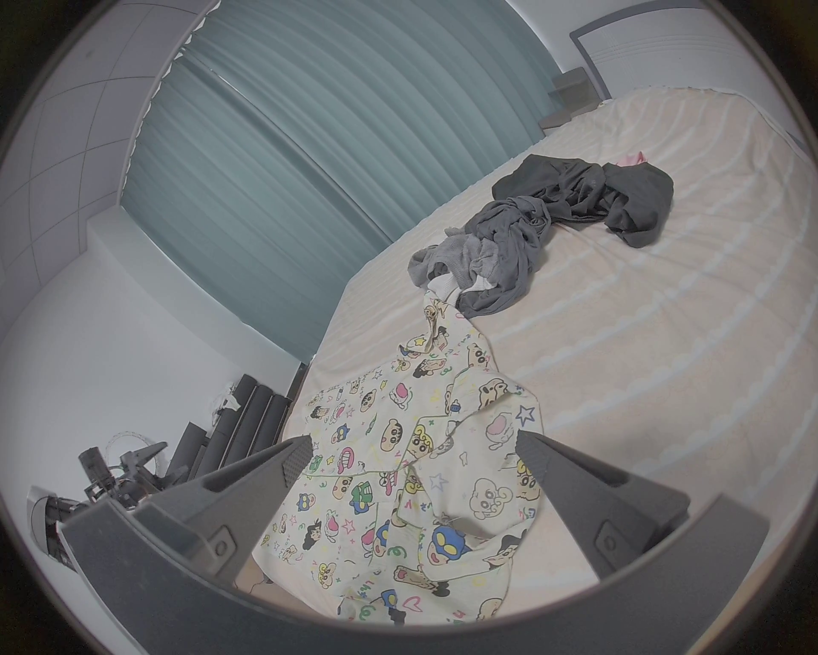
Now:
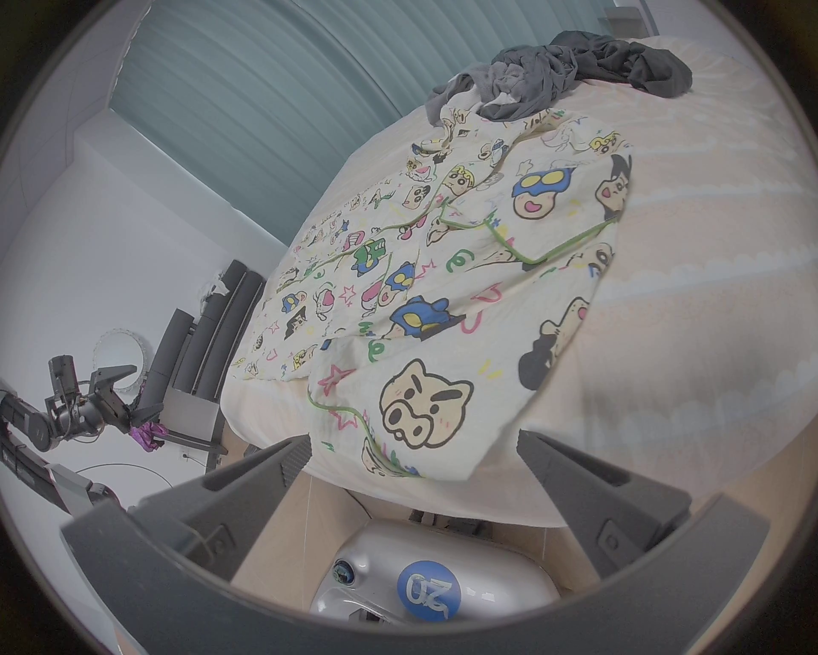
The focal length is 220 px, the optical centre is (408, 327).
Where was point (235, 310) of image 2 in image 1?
[246, 425]
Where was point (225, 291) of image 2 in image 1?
[236, 406]
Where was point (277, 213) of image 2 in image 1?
[285, 329]
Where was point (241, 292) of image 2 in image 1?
[252, 406]
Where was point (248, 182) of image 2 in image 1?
[256, 301]
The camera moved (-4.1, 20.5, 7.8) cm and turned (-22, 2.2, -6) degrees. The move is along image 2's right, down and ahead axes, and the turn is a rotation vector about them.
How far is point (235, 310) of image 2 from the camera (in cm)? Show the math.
In image 1: (246, 425)
Lens distortion: too large to triangulate
Estimated depth ≈ 159.1 cm
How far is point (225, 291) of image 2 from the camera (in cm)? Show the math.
In image 1: (236, 406)
Lens distortion: too large to triangulate
Estimated depth ≈ 152.1 cm
